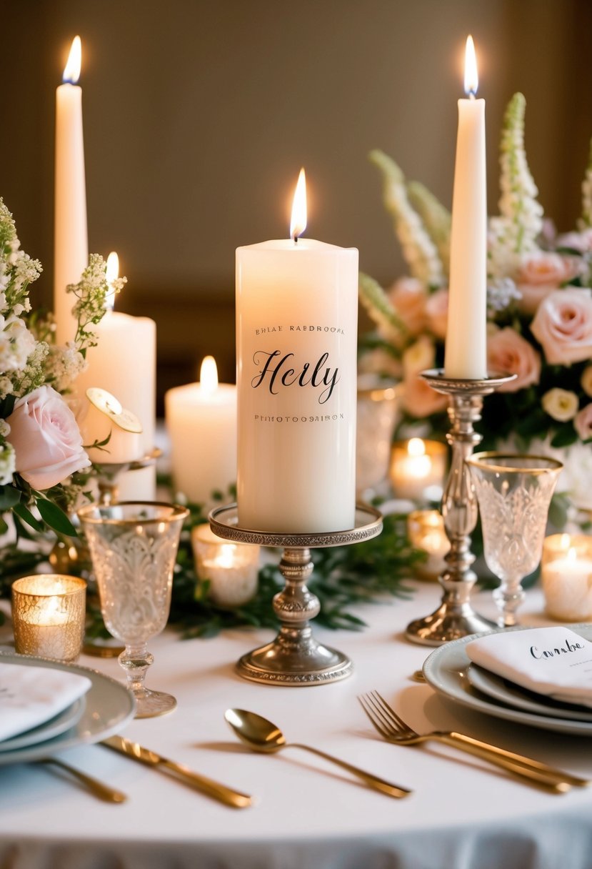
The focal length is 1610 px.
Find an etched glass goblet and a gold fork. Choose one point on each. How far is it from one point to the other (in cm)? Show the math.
Etched glass goblet: pixel (136, 583), depth ≈ 100.9 cm
Gold fork: pixel (463, 743), depth ≈ 93.5 cm
Offset across the image ≈ 21.5 cm
Depth offset = 100.9 − 93.5 = 7.4 cm
Total distance = √(offset across the image² + depth offset²) = √(21.5² + 7.4²) = 22.7 cm
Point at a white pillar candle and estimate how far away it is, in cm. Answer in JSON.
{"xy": [296, 384], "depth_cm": 104.2}
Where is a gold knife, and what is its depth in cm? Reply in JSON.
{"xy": [180, 772], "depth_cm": 90.5}
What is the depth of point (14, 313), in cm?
100.8
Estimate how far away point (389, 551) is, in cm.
132.3
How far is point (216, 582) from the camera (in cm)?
119.4
